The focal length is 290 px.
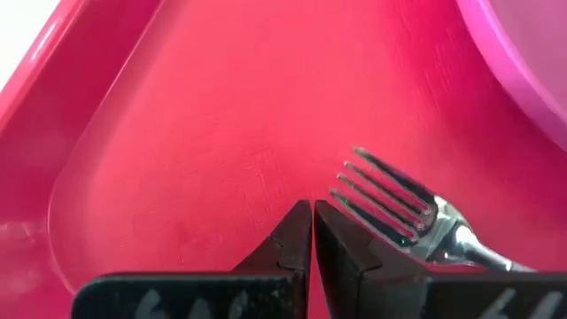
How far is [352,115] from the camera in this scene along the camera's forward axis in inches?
5.48

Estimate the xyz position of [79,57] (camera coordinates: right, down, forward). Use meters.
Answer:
(-0.094, -0.048, 0.128)

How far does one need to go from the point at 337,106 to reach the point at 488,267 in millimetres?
97

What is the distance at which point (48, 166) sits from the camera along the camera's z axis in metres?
0.135

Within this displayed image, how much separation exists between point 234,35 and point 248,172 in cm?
7.1

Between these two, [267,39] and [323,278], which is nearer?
[323,278]

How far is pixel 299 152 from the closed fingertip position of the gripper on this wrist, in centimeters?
3.7

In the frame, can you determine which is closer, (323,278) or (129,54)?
(323,278)

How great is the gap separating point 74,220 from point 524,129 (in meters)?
0.224

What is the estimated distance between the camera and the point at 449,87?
5.59 inches

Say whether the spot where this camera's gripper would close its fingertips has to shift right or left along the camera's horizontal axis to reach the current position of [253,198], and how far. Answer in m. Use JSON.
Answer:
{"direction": "left", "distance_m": 0.025}

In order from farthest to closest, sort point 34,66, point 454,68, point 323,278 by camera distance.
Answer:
point 454,68 → point 34,66 → point 323,278

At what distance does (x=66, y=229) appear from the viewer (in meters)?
0.138

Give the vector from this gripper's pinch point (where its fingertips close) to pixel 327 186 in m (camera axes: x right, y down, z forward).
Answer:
(0.009, -0.008, 0.025)

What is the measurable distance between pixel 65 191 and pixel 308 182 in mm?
120

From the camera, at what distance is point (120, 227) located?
13.7 centimetres

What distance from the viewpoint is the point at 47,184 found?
137 millimetres

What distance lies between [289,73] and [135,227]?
0.345 ft

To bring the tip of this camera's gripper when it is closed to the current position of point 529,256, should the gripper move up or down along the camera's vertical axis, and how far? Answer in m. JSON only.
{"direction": "down", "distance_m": 0.025}

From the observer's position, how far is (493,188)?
13.6cm

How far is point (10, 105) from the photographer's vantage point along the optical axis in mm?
115

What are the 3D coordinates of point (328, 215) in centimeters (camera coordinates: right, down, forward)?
(1.3, 1.7, 8.9)

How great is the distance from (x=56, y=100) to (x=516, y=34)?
21.9 centimetres

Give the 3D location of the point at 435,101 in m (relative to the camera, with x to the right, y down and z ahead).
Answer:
(0.074, -0.030, 0.141)

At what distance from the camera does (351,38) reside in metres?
0.143

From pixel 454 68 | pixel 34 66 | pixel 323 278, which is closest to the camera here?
pixel 323 278

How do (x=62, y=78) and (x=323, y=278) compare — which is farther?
(x=62, y=78)
